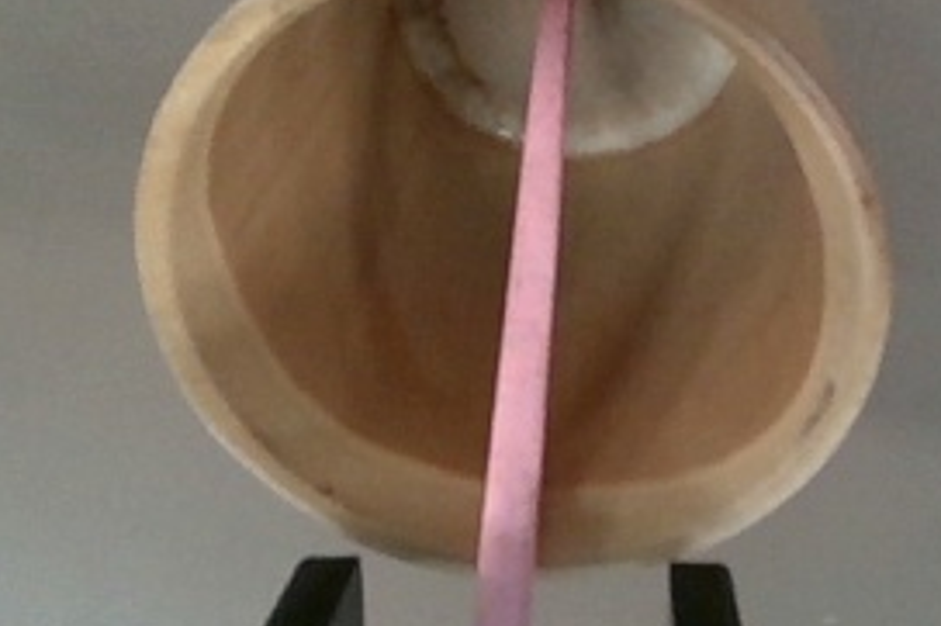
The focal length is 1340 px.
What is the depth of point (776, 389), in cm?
16.4
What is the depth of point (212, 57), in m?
0.13
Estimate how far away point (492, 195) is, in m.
0.23
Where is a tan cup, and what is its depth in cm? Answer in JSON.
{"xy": [330, 167], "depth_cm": 18.8}
